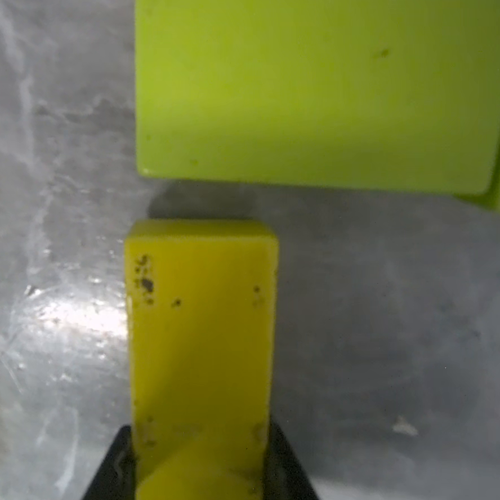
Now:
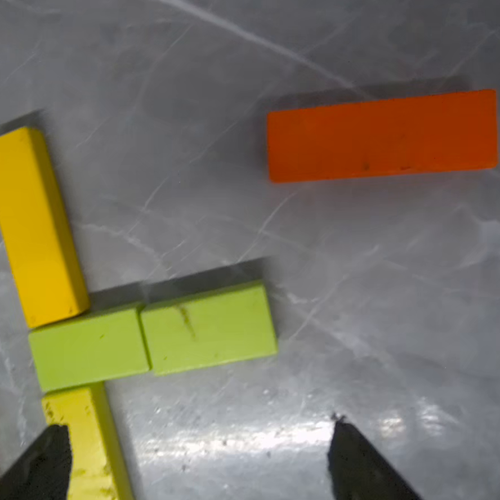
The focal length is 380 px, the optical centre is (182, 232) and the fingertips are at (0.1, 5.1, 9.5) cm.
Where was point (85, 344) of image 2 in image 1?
[325, 61]
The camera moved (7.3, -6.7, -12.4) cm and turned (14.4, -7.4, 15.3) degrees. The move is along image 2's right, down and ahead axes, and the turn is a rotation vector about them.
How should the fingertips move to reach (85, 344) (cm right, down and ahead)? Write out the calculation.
In image 1: (325, 61)
Lens distortion: small
Without the rotation = (325, 61) rotated by (-14.4, 7.4, -15.3) degrees = (331, 124)
Parallax in x = 331 - 85 = 246 px
Pixels from centre = 331 - 182 = 149 px
Depth = (focal length · move right - pixels from centre · move ahead) / parallax = (380 · 7.3 - 149 · (-12.4)) / 246 = (2774 - (-1847.6)) / 246 = 4621.6 / 246 = 18.8 cm
Right of the camera ≈ -4.8 cm
Down from the camera ≈ 5.2 cm
From the fingertips = (right, down, depth) - fingertips = (-4.8, 5.2, 18.8) - (0.1, 5.1, 9.5) = (-4.9, 0.1, 9.3) cm
Between the fingers? no
